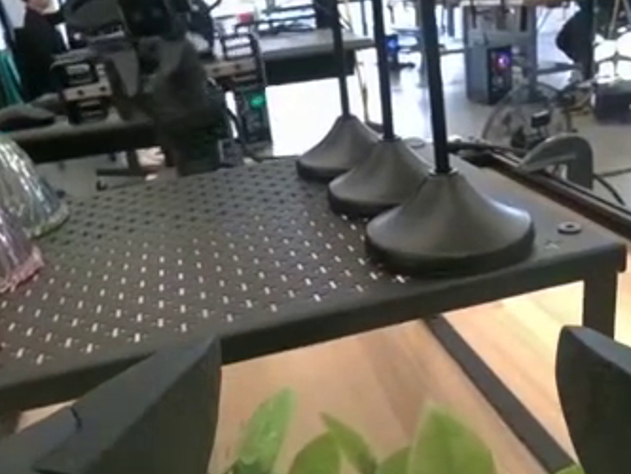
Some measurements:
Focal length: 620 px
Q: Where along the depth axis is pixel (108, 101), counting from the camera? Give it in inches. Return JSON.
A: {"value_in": 22}
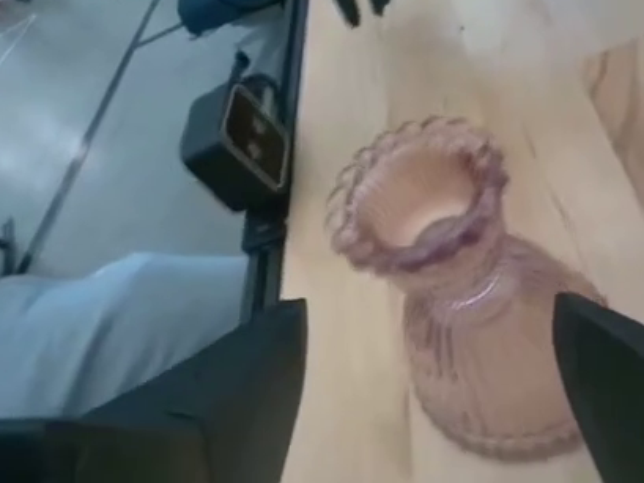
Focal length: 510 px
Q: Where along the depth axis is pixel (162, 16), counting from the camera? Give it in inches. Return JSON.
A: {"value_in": 122}
